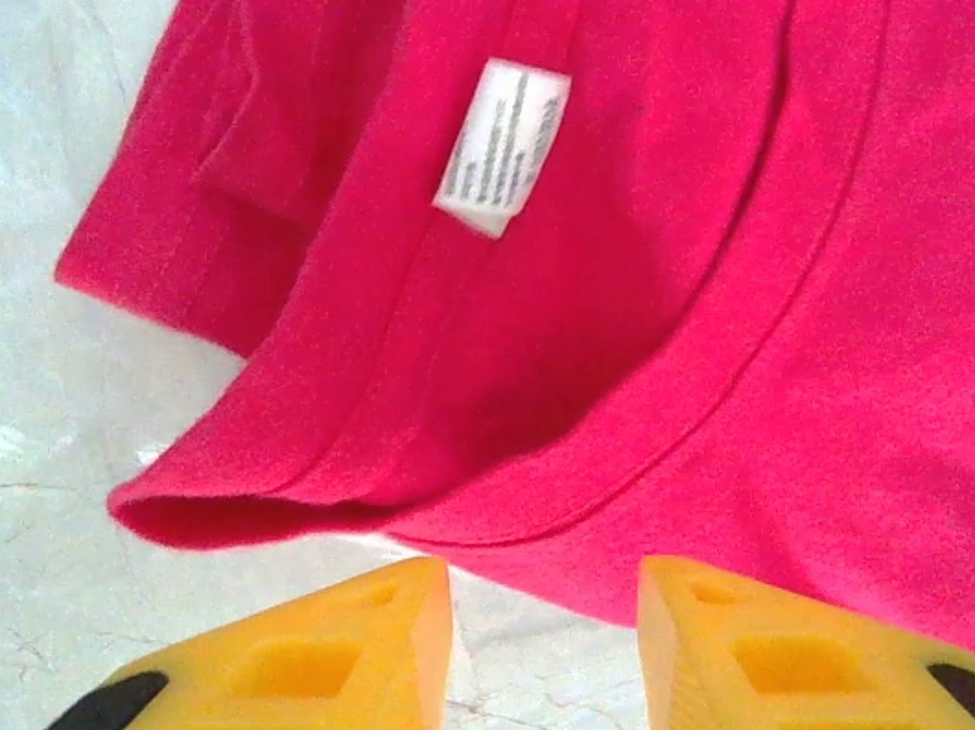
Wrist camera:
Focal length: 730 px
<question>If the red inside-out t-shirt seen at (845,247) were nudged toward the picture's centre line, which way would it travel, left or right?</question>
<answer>left</answer>
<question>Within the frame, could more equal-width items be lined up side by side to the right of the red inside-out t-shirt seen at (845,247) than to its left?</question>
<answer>no</answer>
